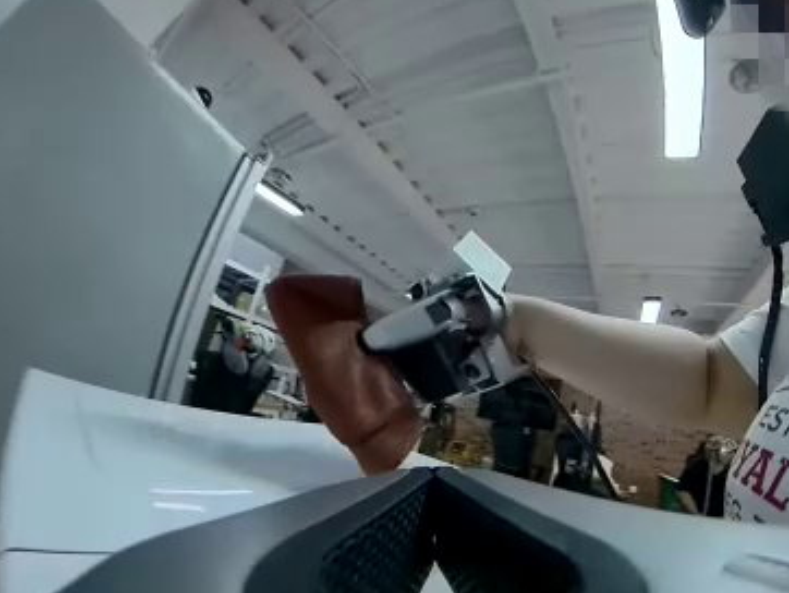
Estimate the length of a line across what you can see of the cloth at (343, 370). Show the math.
Physical size ≈ 5.9 cm
Edge pixels: (306, 387), (376, 356)
Size in the image = √((376 - 306)² + (387 - 356)²) = 77 px
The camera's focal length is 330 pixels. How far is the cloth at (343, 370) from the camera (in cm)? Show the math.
Depth = focal length × physical size / size in the image = 330 × 5.9 / 77 = 25.3 cm
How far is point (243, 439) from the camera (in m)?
0.29
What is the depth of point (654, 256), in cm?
301.7
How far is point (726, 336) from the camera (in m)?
0.29
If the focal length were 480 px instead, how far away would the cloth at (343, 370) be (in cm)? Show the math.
Depth = focal length × physical size / size in the image = 480 × 5.9 / 77 = 36.8 cm
